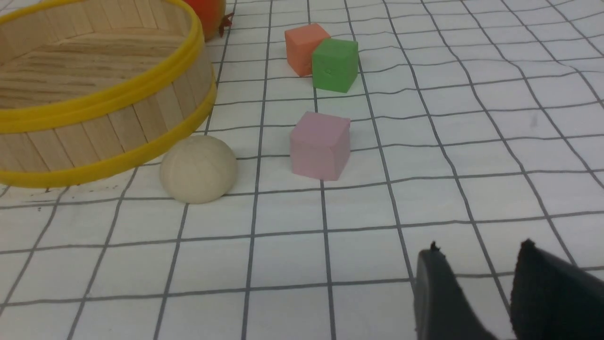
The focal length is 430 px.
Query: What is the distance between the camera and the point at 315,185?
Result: 12.0 in
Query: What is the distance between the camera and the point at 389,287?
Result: 9.5 in
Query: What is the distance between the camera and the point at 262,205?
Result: 11.6 in
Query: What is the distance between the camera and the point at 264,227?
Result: 11.0 in
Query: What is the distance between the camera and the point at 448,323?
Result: 3.2 in
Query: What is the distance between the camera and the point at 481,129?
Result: 13.3 in
